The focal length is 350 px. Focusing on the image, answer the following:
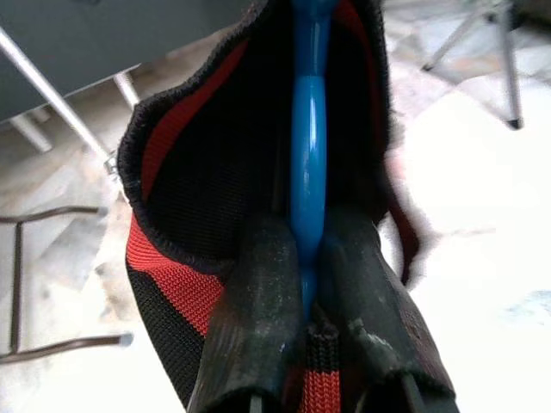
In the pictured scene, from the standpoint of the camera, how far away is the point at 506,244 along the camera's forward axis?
2.626ft

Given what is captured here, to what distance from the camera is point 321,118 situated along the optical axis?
0.268 feet

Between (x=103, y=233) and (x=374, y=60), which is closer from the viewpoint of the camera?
(x=374, y=60)

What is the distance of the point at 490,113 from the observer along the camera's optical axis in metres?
1.04

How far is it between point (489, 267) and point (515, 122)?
461mm

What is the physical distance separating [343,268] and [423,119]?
44.43 inches

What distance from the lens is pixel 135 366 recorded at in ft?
2.55

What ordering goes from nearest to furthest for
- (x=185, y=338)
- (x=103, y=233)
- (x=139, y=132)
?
(x=139, y=132)
(x=185, y=338)
(x=103, y=233)

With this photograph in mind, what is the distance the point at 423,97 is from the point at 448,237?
0.53 meters

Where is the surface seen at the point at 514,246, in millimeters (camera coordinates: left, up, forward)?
(-541, -90, 795)

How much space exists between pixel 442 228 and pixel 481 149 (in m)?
0.29

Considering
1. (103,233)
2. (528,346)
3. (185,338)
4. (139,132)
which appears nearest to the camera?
(139,132)

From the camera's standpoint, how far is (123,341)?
0.81 m

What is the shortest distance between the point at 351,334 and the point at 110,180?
125.7 centimetres

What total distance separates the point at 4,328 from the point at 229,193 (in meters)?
1.10

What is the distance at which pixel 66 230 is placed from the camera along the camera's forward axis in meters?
1.06

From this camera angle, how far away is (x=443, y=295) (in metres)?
0.75

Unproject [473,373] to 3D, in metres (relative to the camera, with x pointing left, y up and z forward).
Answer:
(-0.372, -0.318, 0.660)

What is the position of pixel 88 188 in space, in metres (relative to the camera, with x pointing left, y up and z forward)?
(0.641, 0.064, 1.163)

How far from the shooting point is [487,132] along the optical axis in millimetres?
996

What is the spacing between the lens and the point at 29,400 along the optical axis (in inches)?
30.56

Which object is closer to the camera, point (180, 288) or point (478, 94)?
point (180, 288)

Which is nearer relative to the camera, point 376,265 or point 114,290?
point 376,265
